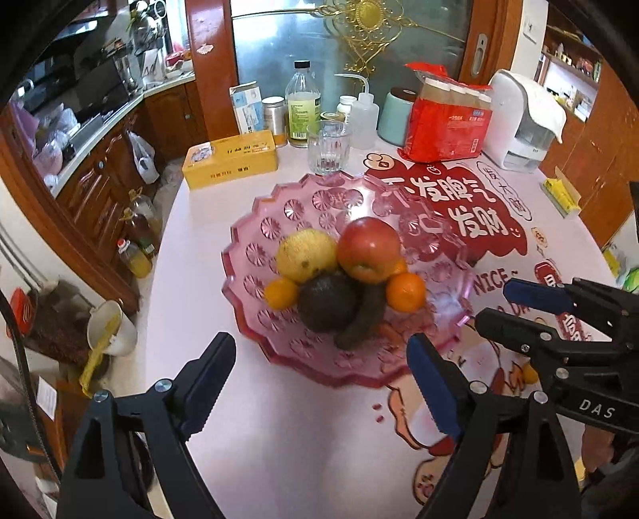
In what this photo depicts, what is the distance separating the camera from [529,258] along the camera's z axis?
0.345 m

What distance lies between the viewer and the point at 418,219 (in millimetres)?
306

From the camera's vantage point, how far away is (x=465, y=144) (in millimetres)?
466

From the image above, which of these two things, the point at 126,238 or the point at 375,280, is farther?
the point at 126,238

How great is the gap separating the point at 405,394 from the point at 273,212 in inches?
10.63

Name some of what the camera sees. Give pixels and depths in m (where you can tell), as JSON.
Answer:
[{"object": "red apple", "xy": [370, 248], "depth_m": 0.229}, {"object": "white appliance", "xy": [518, 119]}, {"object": "dark elongated fruit", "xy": [364, 319], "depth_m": 0.239}, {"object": "dark avocado", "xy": [328, 303], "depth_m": 0.227}, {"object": "glass tumbler", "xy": [328, 147]}, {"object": "yellow pear", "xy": [304, 255], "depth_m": 0.243}]

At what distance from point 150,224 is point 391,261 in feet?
4.716

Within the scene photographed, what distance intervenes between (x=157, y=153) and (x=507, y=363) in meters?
2.210

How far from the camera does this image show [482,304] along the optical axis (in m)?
0.295

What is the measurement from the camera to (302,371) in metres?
0.186

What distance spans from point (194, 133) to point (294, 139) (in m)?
1.636

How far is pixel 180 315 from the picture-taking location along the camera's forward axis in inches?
11.00

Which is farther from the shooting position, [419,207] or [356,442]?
[419,207]

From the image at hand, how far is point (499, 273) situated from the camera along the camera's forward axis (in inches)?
12.77

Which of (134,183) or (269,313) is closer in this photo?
(269,313)

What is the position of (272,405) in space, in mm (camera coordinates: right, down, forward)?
(-48, 141, 228)

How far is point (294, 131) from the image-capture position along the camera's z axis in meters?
0.457

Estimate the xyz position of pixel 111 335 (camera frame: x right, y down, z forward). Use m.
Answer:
(-0.952, 0.295, 0.803)
